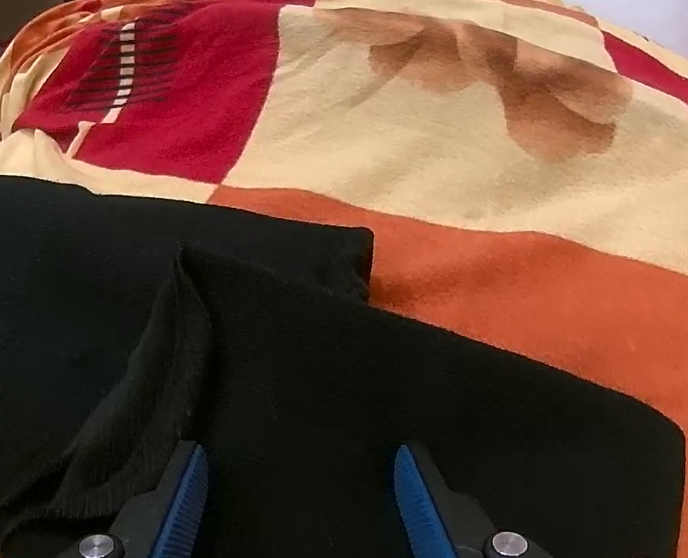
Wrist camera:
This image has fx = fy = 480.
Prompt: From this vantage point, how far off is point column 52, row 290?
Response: 0.159 meters

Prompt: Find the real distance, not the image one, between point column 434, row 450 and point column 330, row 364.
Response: 0.037 meters

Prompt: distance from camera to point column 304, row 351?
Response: 0.131 meters

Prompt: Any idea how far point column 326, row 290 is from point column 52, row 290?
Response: 0.108 meters

